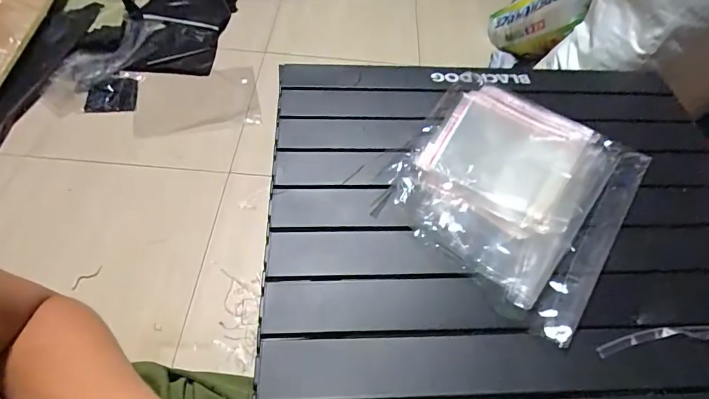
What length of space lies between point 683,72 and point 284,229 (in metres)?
0.707

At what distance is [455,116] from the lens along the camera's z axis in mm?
550

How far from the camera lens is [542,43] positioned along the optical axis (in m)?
1.230

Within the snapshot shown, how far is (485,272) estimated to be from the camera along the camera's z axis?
0.427 m

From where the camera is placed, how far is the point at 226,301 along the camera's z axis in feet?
2.791

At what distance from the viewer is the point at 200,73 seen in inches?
50.52

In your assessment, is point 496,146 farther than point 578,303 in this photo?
Yes

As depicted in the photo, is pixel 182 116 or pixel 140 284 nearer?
pixel 140 284

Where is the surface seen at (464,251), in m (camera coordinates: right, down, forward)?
(0.116, 0.055, 0.440)

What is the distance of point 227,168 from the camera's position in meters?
1.054

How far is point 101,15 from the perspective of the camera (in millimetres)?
1300

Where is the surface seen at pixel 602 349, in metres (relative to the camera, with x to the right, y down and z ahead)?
(0.236, 0.143, 0.396)

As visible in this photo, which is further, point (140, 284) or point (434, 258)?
point (140, 284)

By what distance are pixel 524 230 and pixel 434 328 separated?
15.5cm

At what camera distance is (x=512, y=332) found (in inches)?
15.77

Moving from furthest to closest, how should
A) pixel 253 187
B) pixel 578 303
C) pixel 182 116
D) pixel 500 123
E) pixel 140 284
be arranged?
pixel 182 116
pixel 253 187
pixel 140 284
pixel 500 123
pixel 578 303

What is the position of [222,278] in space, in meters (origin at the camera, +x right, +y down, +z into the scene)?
(-0.279, 0.166, 0.878)

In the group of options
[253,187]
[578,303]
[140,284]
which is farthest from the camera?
[253,187]

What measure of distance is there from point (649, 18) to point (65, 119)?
1323mm

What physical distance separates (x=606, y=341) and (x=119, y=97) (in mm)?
1219

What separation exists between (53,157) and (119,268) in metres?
0.390

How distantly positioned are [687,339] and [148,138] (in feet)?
3.742

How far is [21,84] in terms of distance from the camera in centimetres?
118.2
